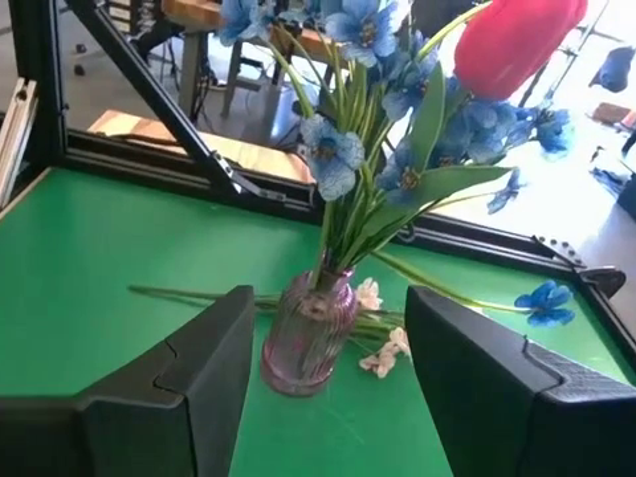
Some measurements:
Input: If I'm looking through this camera, how far away is the point at (x=469, y=375)? Round it. Don't use digits.
Output: Eight centimetres.
Input: For this image, determine the depth of the point at (x=565, y=204). Round it. Don't use digits.
Output: Three hundred four centimetres.
Input: Which object lies further away from the lens, the point at (x=102, y=312) or the point at (x=386, y=216)?
Output: The point at (x=102, y=312).
Input: For this photo, is the point at (x=423, y=252) or the point at (x=451, y=342) closer to the camera?
Output: The point at (x=451, y=342).
Input: Please tell me the depth of the point at (x=212, y=292) as seen from the camera. Round it. Don't use digits.
Output: Forty-three centimetres.
